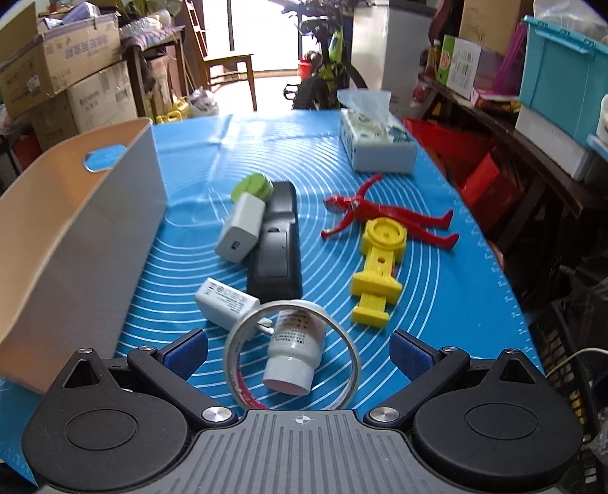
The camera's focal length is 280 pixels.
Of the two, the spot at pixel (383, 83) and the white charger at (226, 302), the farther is the spot at pixel (383, 83).
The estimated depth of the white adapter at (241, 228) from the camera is 23.7 cm.
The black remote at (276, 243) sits 25.6 cm from the camera.
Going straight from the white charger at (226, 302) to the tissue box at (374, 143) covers 27.8 cm.
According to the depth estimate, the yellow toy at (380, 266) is 24.0 cm from the camera.
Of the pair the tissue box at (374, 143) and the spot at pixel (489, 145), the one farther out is the spot at pixel (489, 145).
